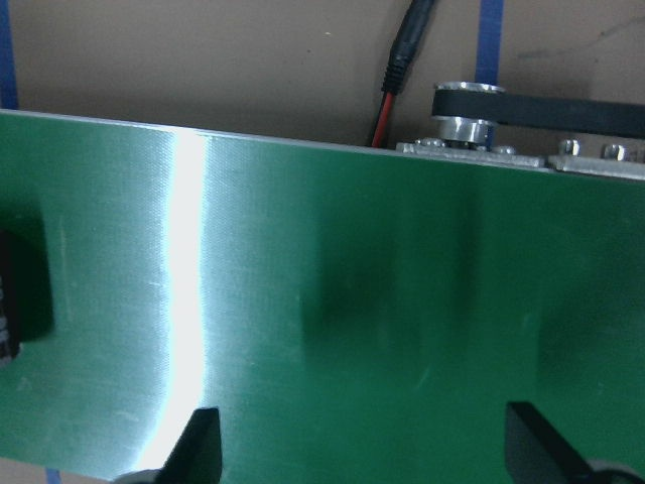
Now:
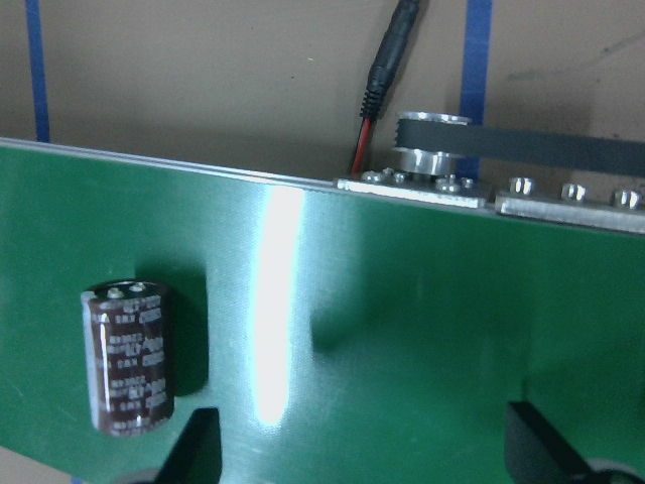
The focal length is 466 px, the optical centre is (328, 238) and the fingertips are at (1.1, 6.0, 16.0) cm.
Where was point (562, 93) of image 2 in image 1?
[566, 71]
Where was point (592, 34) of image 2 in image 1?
[590, 20]
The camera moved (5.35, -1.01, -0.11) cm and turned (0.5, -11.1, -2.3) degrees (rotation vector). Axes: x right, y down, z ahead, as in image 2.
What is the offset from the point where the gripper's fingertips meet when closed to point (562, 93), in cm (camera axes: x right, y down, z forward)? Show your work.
Match in image 1: (566, 71)
Lens distortion: small
Corrected for the turn = (566, 71) rotated by (-0.5, 11.1, 2.3) degrees = (701, 66)
Parallax in x = 701 - 562 = 139 px
Pixels from centre = 701 - 328 = 373 px
Depth = (focal length · move right - pixels from centre · move ahead) / parallax = (466 · 5.35 - 373 · (-0.11)) / 139 = (2493.1 - (-41.03)) / 139 = 2534.13 / 139 = 18.2 cm
Right of the camera = (x - centre x) · depth / focal length = (562 - 328) · 18.2 / 466 = 9.1 cm
Down from the camera = (y - centre y) · depth / focal length = (93 - 238) · 18.2 / 466 = -5.7 cm
From the fingertips = (right, down, depth) - fingertips = (9.1, -5.7, 18.2) - (1.1, 6.0, 16.0) = (8.0, -11.7, 2.2) cm
Between the fingers? no
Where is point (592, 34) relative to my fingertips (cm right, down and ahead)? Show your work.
Match in image 1: (590, 20)
Lens distortion: small
Corrected for the turn = (590, 20) rotated by (-0.5, 11.1, 2.3) degrees = (734, 7)
Parallax in x = 734 - 592 = 142 px
Pixels from centre = 734 - 328 = 406 px
Depth = (focal length · move right - pixels from centre · move ahead) / parallax = (466 · 5.35 - 406 · (-0.11)) / 142 = (2493.1 - (-44.66)) / 142 = 2537.76 / 142 = 17.9 cm
Right of the camera = (x - centre x) · depth / focal length = (592 - 328) · 17.9 / 466 = 10.1 cm
Down from the camera = (y - centre y) · depth / focal length = (34 - 238) · 17.9 / 466 = -7.8 cm
From the fingertips = (right, down, depth) - fingertips = (10.1, -7.8, 17.9) - (1.1, 6.0, 16.0) = (9.0, -13.8, 1.9) cm
Between the fingers? no
